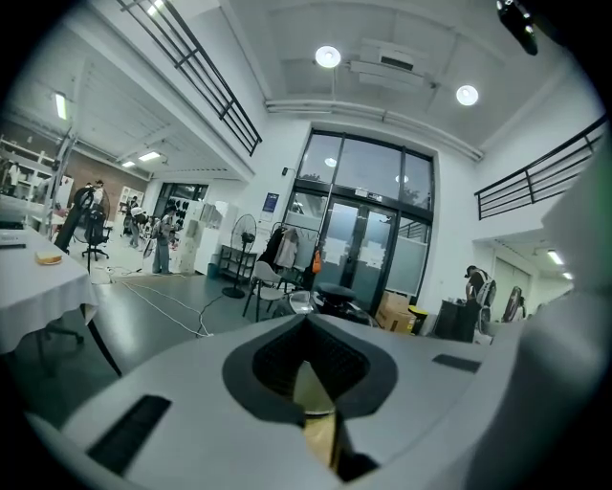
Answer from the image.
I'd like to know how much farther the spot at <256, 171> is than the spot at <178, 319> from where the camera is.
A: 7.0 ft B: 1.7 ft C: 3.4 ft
A
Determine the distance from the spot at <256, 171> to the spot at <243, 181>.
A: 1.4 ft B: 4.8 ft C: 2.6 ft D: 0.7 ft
A
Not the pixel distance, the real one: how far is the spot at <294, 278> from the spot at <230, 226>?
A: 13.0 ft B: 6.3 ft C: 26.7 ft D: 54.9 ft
B
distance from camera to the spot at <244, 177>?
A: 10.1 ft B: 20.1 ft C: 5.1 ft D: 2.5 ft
A
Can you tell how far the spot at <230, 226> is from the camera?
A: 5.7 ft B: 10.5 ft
B
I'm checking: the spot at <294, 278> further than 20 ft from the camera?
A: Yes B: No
B
